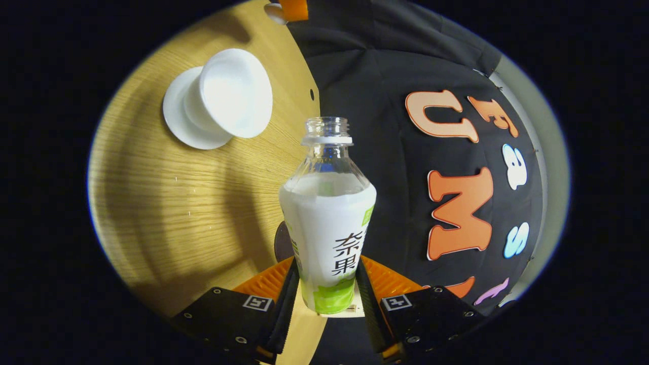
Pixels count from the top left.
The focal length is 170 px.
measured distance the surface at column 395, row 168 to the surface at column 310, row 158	48.5 cm
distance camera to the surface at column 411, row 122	49.7 cm
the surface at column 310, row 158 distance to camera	9.4 cm
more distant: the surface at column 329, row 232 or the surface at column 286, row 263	the surface at column 286, row 263
